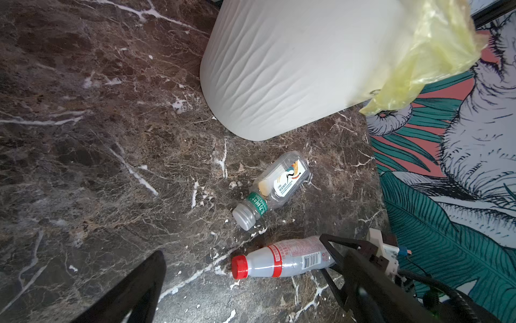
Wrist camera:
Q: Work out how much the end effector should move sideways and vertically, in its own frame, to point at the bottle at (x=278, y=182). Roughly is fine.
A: right by 2 inches, down by 4 inches
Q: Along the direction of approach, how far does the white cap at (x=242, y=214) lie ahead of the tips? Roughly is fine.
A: 6 inches
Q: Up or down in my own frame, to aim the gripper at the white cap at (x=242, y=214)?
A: down
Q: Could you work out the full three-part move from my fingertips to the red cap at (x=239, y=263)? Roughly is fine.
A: left by 1 inch, down by 7 inches, forward by 5 inches
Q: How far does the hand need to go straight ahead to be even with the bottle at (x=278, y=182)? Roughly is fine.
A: 8 inches
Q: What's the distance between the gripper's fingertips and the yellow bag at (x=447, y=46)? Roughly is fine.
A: 8 inches
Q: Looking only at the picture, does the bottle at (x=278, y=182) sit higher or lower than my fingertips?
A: higher
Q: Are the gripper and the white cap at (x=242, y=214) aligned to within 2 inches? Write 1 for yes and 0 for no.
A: 0
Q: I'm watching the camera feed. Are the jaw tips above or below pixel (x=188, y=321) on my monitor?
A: above
